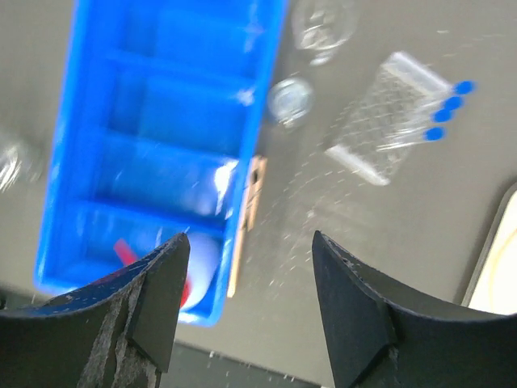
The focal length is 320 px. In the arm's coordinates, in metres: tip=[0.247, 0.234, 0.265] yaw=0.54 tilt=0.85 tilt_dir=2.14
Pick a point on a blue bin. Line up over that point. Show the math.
Blue bin: at (167, 81)
Going straight down, the gripper lands at: (258, 207)
Gap right in the image: about -0.113 m
Gap up in the image: about 0.154 m
Image right, in the arm's axes = (cos(yaw), sin(yaw)) = (cos(0.54), sin(0.54)) = (0.858, 0.514)
Image up, in the arm's axes = (-sin(yaw), cos(yaw)) = (-0.514, 0.858)
Move = gap right * image right + gap up * image up = -0.113 * (0.858, 0.514) + 0.154 * (-0.514, 0.858) = (-0.176, 0.074) m
New position = tip + move = (0.247, 0.234) + (-0.176, 0.074) = (0.071, 0.308) m
Length of the move = sqrt((-0.176)^2 + 0.074^2) = 0.191 m
Already lined up (within 0.02 m)? 0.191 >= 0.02, so no
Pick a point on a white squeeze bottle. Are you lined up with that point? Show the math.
White squeeze bottle: at (203, 260)
Going straight down, the gripper lands at: (258, 207)
Gap right in the image: about -0.056 m
Gap up in the image: about -0.052 m
Image right, in the arm's axes = (cos(yaw), sin(yaw)) = (cos(0.54), sin(0.54)) = (0.858, 0.514)
Image up, in the arm's axes = (-sin(yaw), cos(yaw)) = (-0.514, 0.858)
Move = gap right * image right + gap up * image up = -0.056 * (0.858, 0.514) + (-0.052) * (-0.514, 0.858) = (-0.021, -0.073) m
New position = tip + move = (0.247, 0.234) + (-0.021, -0.073) = (0.226, 0.161) m
Length of the move = sqrt((-0.021)^2 + (-0.073)^2) = 0.076 m
Lined up (within 0.02 m)? 0.076 >= 0.02, so no
